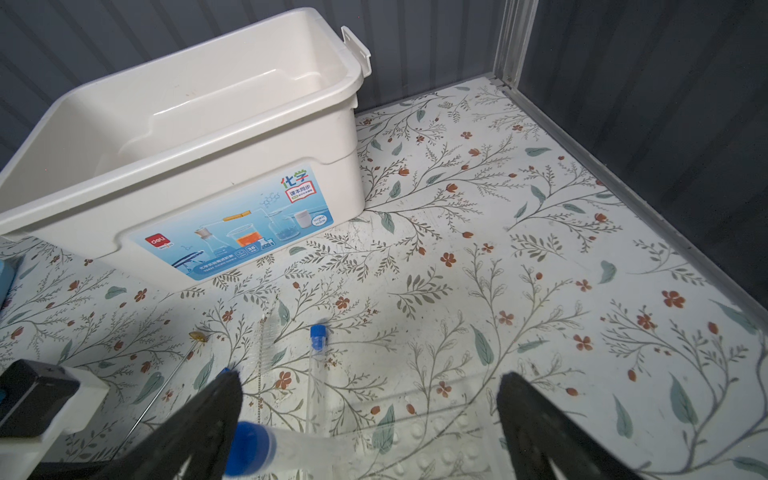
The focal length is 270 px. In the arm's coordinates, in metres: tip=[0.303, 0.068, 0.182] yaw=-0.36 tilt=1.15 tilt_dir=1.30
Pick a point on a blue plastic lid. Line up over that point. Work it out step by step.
Blue plastic lid: pixel (249, 451)
Spot straight below the gripper: (403, 432)
Error right in the image ≈ -0.043 m
Error up in the image ≈ -0.016 m
Image right, in the arm's axes = (cos(yaw), sin(yaw)) = (cos(-0.36), sin(-0.36)) = (0.936, -0.352)
Image up, in the arm's axes = (-sin(yaw), cos(yaw)) = (0.352, 0.936)
Move = error right * image right + error up * image up = -0.043 * (0.936, -0.352) + (-0.016) * (0.352, 0.936) = (-0.046, 0.000) m
Goal = tip + move = (0.303, 0.068) + (-0.046, 0.000) = (0.257, 0.068) m
Distance to move = sqrt((-0.046)^2 + 0.000^2) = 0.046 m
Lined up already (within 0.02 m)? 0.046 >= 0.02, so no
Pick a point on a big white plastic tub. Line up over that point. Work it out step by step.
Big white plastic tub: pixel (188, 164)
Spot straight below the gripper: (403, 432)
Error right in the image ≈ -0.148 m
Error up in the image ≈ 0.159 m
Image right, in the arm's axes = (cos(yaw), sin(yaw)) = (cos(-0.36), sin(-0.36)) = (0.936, -0.352)
Image up, in the arm's axes = (-sin(yaw), cos(yaw)) = (0.352, 0.936)
Move = error right * image right + error up * image up = -0.148 * (0.936, -0.352) + 0.159 * (0.352, 0.936) = (-0.083, 0.201) m
Goal = tip + move = (0.303, 0.068) + (-0.083, 0.201) = (0.220, 0.269) m
Distance to move = sqrt((-0.083)^2 + 0.201^2) = 0.217 m
Lined up already (within 0.02 m)? 0.217 >= 0.02, so no
